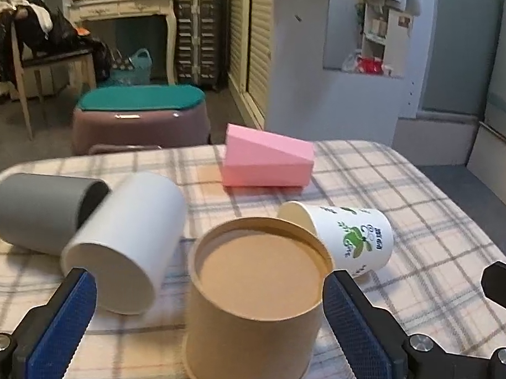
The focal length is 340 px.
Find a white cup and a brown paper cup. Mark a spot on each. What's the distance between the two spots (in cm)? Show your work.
White cup: pixel (127, 242), depth ≈ 20.7 cm
Brown paper cup: pixel (259, 272), depth ≈ 16.7 cm
Difference across the image ≈ 7.7 cm
Depth difference = 20.7 - 16.7 = 4.0 cm
Total distance = √(difference across the image² + depth difference²) = √(7.7² + 4.0²) = 8.7 cm
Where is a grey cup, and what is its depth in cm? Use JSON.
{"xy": [38, 212], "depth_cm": 24.8}
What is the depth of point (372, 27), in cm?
127.6
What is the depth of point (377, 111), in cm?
130.2
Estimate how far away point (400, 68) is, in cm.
123.6
